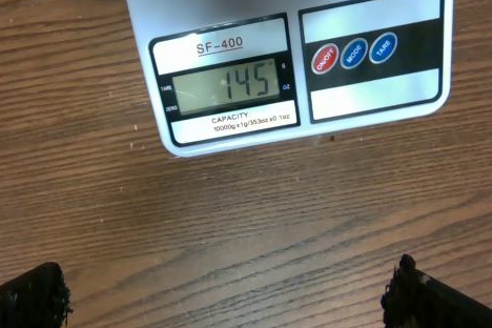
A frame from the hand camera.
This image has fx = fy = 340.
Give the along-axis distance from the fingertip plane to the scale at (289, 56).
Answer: 4.1 in in the pointing direction.
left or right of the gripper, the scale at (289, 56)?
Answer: right
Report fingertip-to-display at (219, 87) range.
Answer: My estimate: 4.2 in.
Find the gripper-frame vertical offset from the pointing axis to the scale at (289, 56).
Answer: Nudge it 1.8 in up.
